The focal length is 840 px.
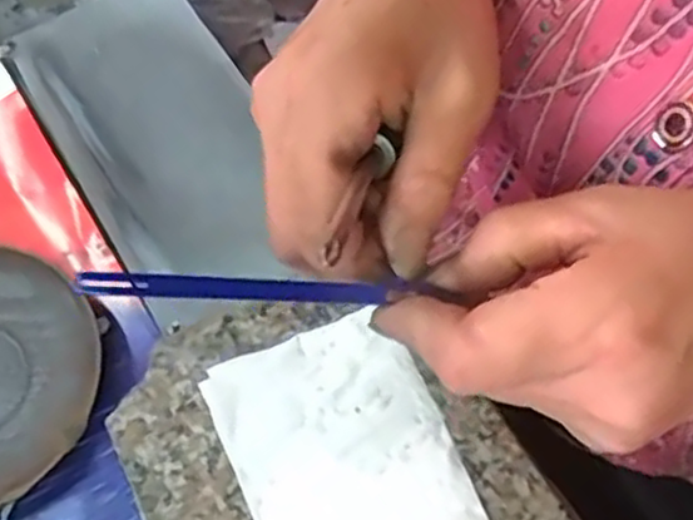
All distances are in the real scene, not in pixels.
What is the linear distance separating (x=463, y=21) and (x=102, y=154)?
20.7 cm

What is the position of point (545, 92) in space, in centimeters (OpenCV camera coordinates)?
(6.7, -5.6, 29.1)

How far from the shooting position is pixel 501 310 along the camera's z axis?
0.711ft

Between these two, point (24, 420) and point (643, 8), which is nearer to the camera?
point (643, 8)

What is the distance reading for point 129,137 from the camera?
0.397 meters

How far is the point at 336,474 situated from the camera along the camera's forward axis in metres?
0.303

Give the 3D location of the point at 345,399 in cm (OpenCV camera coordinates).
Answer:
(-0.1, 5.2, 31.6)

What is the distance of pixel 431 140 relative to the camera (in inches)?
9.75

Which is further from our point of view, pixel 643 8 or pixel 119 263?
pixel 119 263

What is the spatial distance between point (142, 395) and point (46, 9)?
0.237 meters

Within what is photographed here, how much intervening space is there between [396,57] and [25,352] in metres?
0.207

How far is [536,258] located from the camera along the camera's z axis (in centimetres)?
24.8

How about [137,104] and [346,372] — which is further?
[137,104]

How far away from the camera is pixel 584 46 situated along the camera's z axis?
0.278m

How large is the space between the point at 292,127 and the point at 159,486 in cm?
14.7

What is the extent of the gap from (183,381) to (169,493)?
4.3cm

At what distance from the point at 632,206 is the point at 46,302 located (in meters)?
0.236

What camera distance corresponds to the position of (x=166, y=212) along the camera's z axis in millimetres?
373

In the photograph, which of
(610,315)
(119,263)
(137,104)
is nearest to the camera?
(610,315)

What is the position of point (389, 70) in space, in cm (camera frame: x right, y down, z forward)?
(1.1, -5.2, 23.5)

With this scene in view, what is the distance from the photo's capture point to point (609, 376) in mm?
210

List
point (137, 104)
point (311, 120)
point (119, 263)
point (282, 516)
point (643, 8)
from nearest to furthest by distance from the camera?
point (311, 120) → point (643, 8) → point (282, 516) → point (119, 263) → point (137, 104)

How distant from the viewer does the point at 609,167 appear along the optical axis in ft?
0.933
